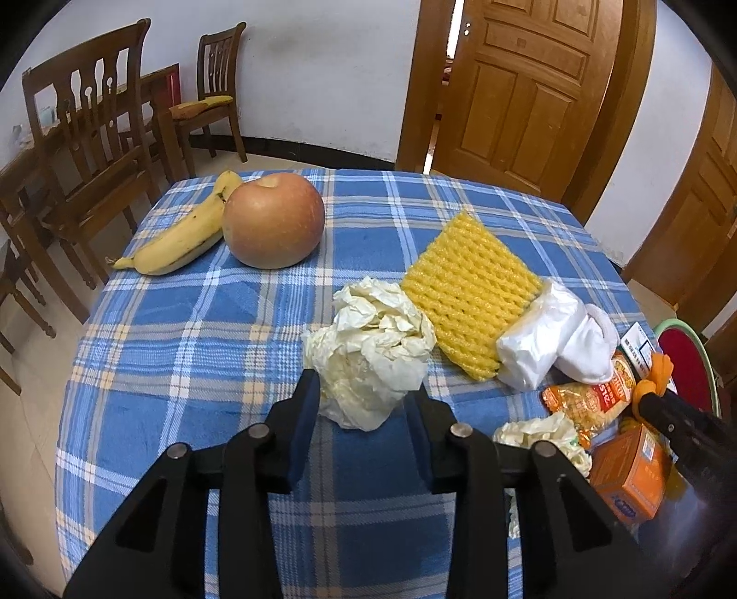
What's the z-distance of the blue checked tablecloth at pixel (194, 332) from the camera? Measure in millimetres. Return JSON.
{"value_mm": 157}

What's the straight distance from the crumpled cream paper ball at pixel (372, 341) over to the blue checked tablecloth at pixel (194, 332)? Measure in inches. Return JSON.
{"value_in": 4.8}

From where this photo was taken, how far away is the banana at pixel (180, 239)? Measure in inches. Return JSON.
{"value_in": 6.8}

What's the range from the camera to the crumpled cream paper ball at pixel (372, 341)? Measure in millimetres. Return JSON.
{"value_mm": 109}

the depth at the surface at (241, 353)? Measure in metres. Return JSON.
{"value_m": 0.153}

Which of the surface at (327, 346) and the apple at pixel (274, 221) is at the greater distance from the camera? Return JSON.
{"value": "apple at pixel (274, 221)"}

